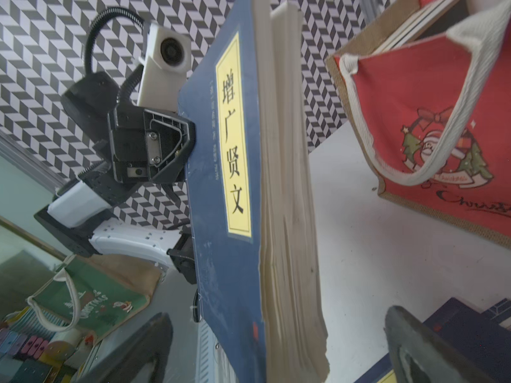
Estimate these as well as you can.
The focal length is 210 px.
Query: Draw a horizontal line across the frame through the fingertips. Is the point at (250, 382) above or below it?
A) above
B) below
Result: B
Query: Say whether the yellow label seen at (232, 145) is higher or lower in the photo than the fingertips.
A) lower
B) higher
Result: B
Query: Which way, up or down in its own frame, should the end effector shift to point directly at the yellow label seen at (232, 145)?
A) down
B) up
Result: B
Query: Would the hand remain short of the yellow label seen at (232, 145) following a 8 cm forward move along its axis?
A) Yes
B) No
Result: B
